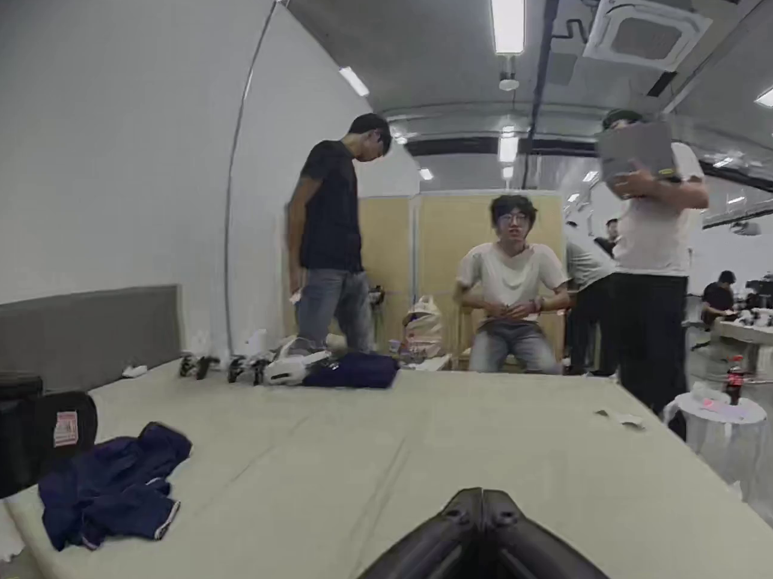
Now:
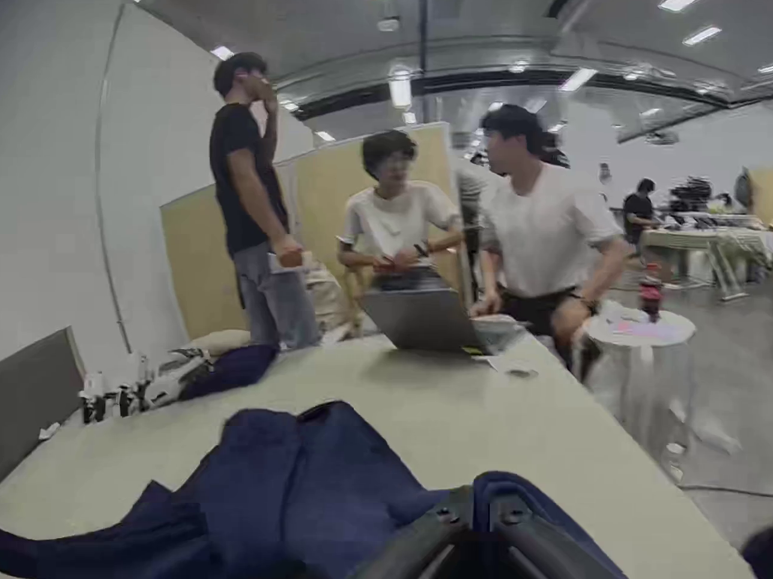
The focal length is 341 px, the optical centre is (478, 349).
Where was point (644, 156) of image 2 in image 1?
[726, 245]
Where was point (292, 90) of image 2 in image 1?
[406, 125]
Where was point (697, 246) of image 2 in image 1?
[768, 343]
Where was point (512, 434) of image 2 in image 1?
[636, 466]
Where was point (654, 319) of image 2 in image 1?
[734, 402]
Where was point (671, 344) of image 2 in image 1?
[747, 423]
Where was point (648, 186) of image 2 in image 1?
[729, 277]
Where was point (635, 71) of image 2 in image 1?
[725, 158]
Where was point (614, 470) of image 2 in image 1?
[712, 497]
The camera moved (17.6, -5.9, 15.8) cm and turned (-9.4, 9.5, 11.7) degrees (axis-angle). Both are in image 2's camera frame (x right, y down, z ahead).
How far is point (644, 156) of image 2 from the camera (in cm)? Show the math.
Match in image 1: (726, 245)
Lens distortion: too large to triangulate
Depth ≈ 671.0 cm
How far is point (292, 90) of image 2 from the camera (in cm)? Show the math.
Match in image 1: (406, 125)
Lens distortion: too large to triangulate
Depth ≈ 471.6 cm
